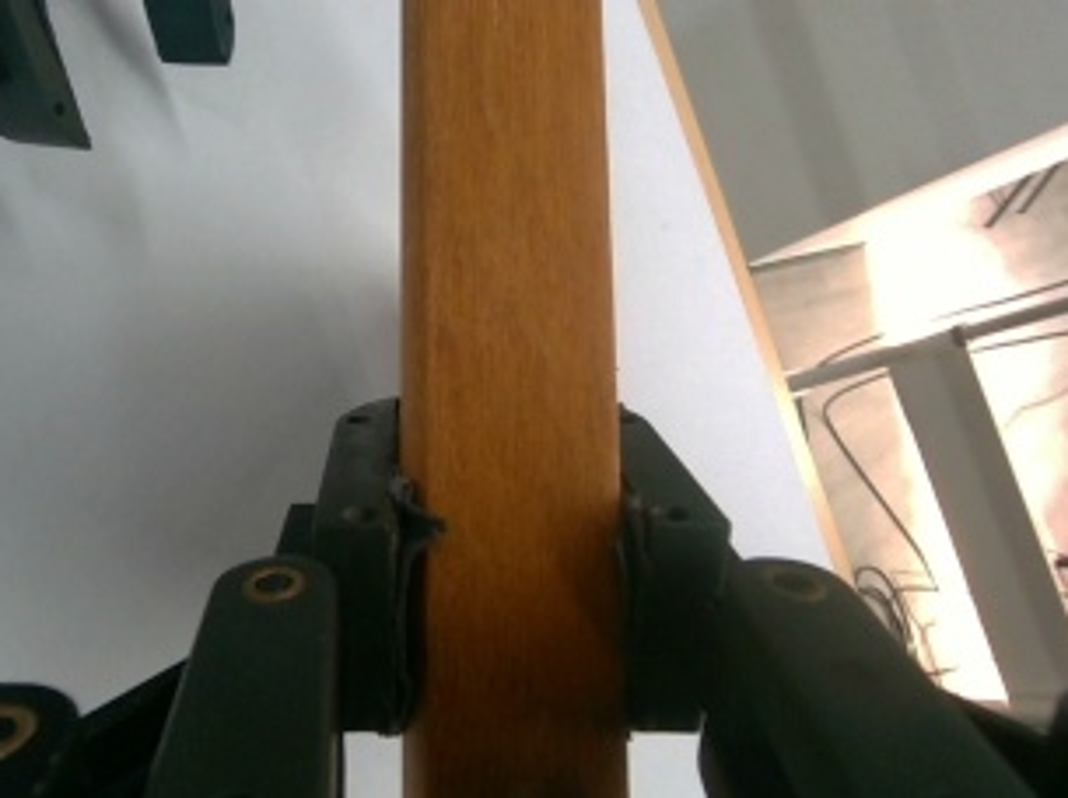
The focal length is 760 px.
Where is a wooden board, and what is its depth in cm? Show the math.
Location: (512, 743)
Edge pixels: (403, 420), (614, 418)
Span in pixels = √((614 − 403)² + (420 − 418)²) = 211 px
Actual span ≈ 2.4 cm
Depth = focal length × actual span / span in pixels = 760 × 2.4 / 211 = 8.6 cm
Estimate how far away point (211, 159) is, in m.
0.23
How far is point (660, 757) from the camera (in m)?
0.29
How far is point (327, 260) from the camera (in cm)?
25.1
